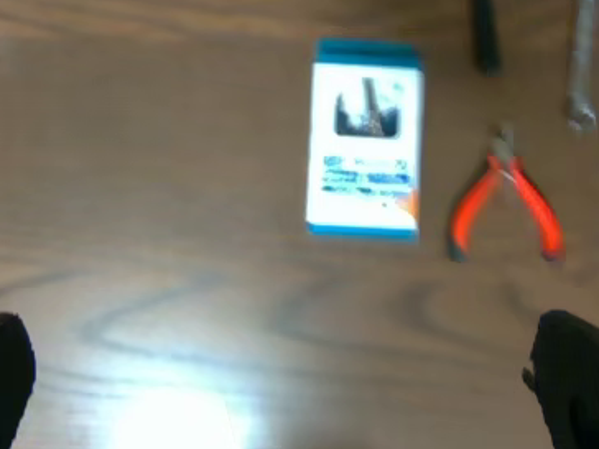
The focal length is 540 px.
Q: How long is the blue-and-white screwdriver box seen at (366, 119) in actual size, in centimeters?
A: 14.9 centimeters
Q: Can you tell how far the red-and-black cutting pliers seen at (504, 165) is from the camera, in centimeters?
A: 39.1 centimeters
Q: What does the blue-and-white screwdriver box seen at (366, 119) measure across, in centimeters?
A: 7.8 centimeters
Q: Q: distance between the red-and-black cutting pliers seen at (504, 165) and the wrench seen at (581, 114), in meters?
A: 0.073 meters
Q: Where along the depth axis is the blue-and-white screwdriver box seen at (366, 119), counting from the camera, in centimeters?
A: 38.5 centimeters
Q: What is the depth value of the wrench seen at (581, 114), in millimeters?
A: 399 millimeters
